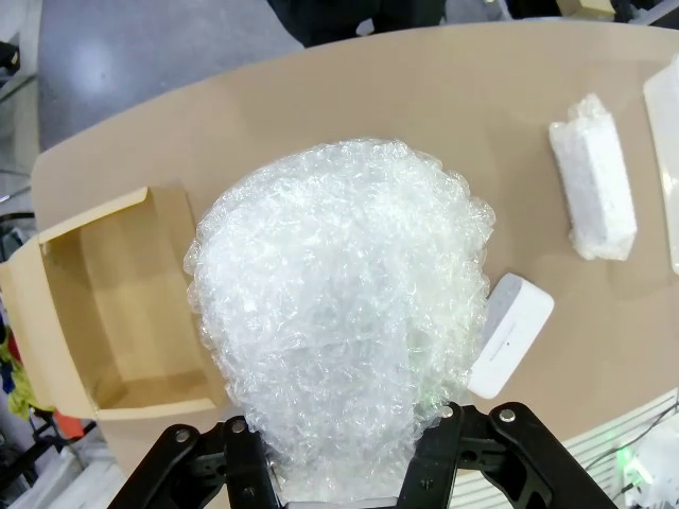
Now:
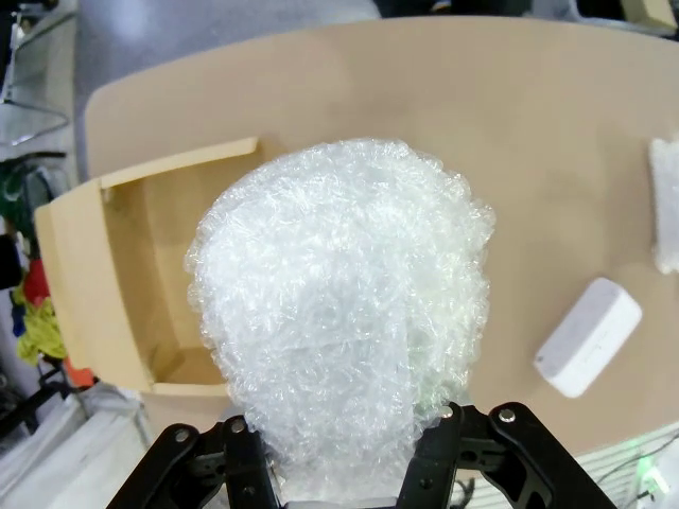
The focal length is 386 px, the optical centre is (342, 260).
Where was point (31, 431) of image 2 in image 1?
[30, 484]
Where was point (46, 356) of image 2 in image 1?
[36, 411]
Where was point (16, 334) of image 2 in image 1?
[6, 391]
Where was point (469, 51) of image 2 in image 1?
[342, 76]
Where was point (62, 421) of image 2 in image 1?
[59, 473]
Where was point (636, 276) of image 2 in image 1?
[554, 267]
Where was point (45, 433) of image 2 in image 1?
[43, 484]
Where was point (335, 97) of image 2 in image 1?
[225, 140]
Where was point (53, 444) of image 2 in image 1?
[52, 494]
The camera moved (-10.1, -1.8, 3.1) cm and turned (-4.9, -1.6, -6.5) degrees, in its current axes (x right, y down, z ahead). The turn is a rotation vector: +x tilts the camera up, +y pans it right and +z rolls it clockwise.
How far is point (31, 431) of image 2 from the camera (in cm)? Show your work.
Match in image 1: (30, 484)
Lens distortion: too large to triangulate
Depth: about 154.5 cm
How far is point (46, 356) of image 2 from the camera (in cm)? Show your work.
Match in image 1: (36, 411)
Lens distortion: too large to triangulate
Depth: about 139.1 cm
